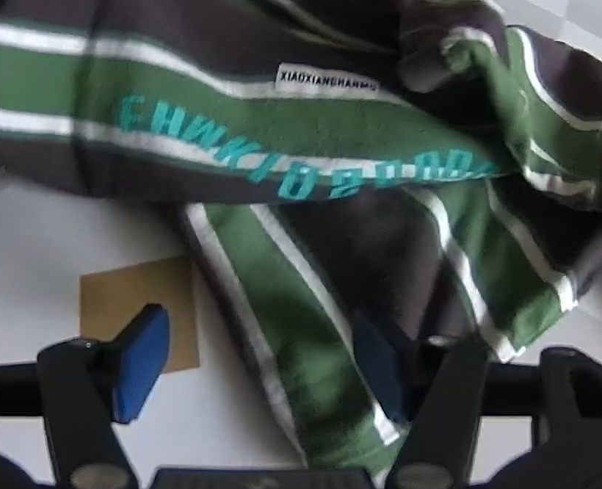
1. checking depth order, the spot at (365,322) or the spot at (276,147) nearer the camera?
the spot at (365,322)
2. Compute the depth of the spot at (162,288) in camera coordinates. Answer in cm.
19.1 centimetres
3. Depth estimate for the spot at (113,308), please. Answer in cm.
18.7 centimetres
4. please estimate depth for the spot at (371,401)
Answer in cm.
16.3 centimetres
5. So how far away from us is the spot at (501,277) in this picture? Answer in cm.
18.7 centimetres
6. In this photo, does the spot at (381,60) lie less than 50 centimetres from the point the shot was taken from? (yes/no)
yes
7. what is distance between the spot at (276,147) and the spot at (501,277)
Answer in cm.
9.2 centimetres
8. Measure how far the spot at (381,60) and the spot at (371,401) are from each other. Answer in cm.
12.5 centimetres
